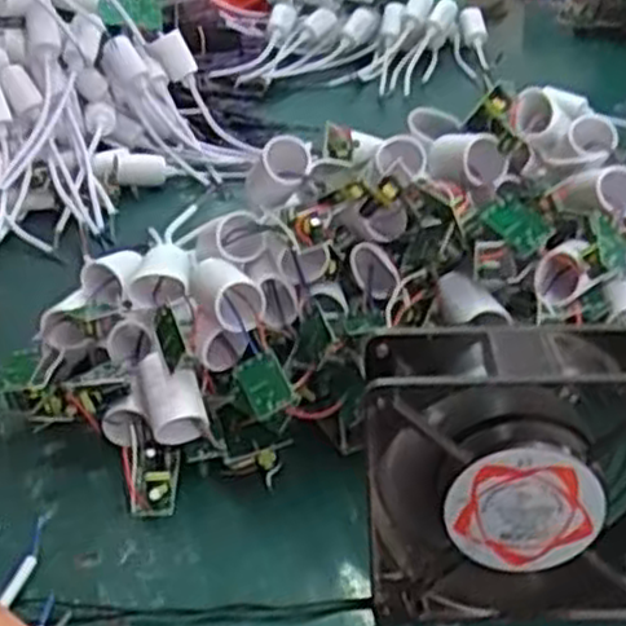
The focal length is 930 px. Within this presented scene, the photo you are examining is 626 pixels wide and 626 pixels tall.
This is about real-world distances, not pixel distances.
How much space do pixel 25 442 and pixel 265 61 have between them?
2.316ft

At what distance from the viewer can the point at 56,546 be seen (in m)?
0.452

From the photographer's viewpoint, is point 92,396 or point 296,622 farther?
point 92,396

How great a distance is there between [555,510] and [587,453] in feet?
0.091

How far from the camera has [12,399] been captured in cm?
51.5

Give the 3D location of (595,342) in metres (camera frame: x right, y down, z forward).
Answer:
(0.110, 0.011, 0.363)

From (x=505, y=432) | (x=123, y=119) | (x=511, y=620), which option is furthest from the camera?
(x=123, y=119)

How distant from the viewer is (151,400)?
1.559 feet

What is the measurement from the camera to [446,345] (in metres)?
0.364

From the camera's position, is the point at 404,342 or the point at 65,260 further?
the point at 65,260

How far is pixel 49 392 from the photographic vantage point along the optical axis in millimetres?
528

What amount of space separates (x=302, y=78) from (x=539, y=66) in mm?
419

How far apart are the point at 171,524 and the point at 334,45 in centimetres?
82.5

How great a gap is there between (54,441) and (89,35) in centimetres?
45.7

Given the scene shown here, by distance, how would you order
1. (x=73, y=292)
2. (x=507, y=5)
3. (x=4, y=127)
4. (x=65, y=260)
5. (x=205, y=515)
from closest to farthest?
(x=205, y=515)
(x=73, y=292)
(x=65, y=260)
(x=4, y=127)
(x=507, y=5)

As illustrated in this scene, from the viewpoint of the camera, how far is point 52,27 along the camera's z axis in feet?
2.672

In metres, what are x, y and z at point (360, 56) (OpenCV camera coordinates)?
(0.059, -0.320, 1.137)

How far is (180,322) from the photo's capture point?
48.5 cm

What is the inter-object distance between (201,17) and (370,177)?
69.6cm

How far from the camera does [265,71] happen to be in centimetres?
108.4

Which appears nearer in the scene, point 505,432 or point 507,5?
point 505,432

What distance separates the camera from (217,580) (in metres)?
0.421

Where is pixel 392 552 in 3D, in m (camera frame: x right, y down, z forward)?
(0.032, 0.096, 0.379)
